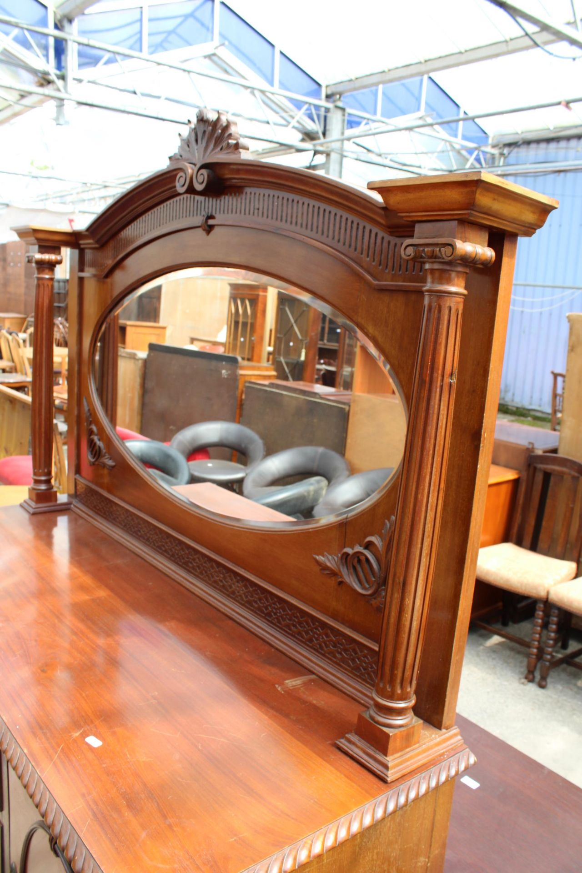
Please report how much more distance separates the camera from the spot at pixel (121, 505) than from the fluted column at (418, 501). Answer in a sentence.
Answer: That's about 80 cm.
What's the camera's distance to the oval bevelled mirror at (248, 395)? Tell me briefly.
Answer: Approximately 178 cm.
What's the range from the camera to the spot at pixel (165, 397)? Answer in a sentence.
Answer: It's roughly 197 cm from the lens.
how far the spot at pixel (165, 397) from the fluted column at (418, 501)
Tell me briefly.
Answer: Estimated: 87 cm.
